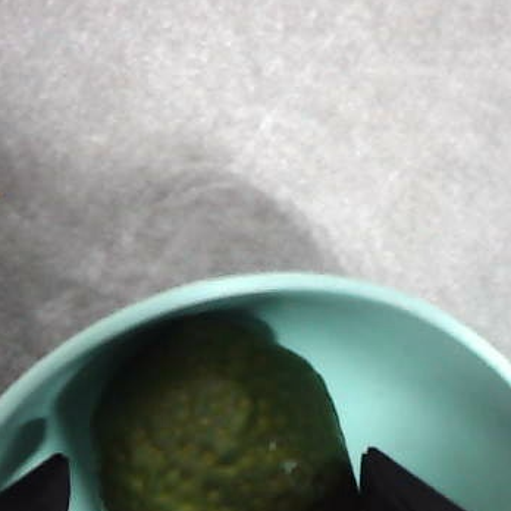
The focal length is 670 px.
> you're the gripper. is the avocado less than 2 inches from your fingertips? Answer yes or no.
Yes
